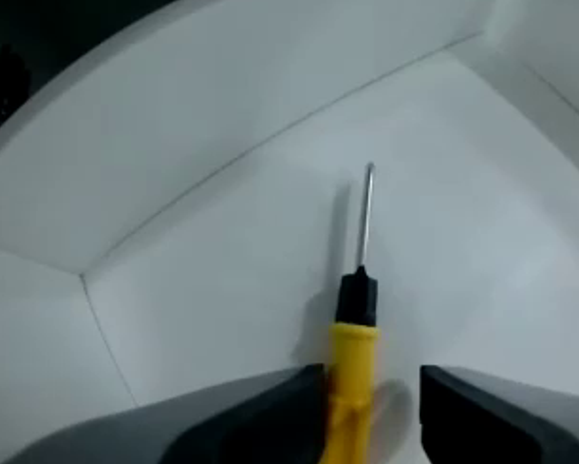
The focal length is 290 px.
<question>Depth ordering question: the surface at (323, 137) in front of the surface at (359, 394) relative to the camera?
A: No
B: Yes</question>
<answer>A</answer>
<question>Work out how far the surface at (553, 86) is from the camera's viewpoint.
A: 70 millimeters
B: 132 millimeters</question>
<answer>B</answer>
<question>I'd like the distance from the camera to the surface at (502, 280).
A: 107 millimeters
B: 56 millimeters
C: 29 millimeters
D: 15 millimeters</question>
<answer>A</answer>
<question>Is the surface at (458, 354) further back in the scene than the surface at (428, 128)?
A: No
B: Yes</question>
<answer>A</answer>
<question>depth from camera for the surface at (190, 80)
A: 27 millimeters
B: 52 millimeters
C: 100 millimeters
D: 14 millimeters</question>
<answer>C</answer>
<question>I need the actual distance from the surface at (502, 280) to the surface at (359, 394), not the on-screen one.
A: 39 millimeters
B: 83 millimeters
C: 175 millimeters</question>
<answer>B</answer>
